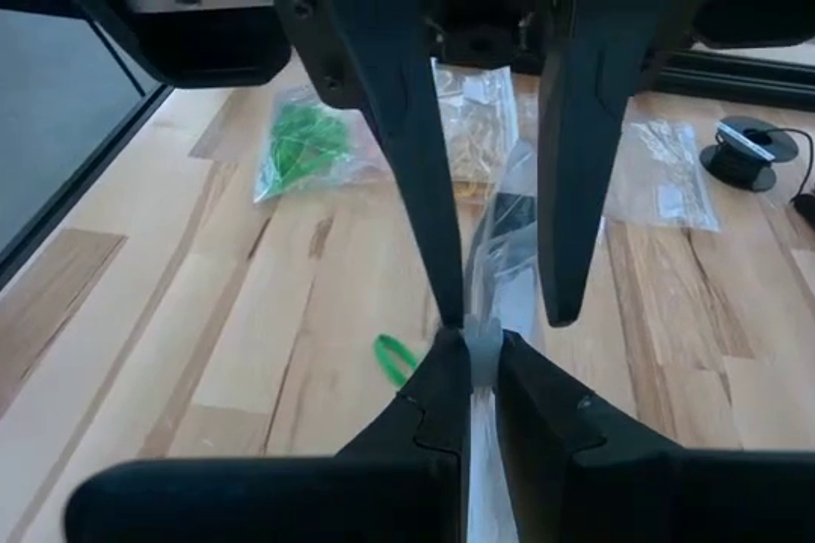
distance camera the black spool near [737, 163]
16.7 inches

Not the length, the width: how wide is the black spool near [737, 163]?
2.2 inches

